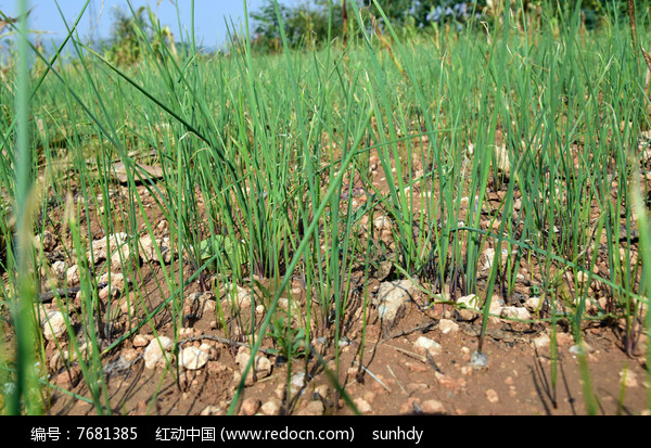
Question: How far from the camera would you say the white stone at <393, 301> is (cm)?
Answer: Somewhere near 69.1 cm.

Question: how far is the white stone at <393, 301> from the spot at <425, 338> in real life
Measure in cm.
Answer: It's about 5.9 cm.

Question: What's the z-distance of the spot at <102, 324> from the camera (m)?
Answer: Estimated at 0.694 m.

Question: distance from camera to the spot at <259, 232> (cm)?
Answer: Close to 72.1 cm.

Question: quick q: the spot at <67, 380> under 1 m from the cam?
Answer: yes

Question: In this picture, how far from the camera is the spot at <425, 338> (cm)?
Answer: The spot at <425, 338> sits about 65.0 cm away.

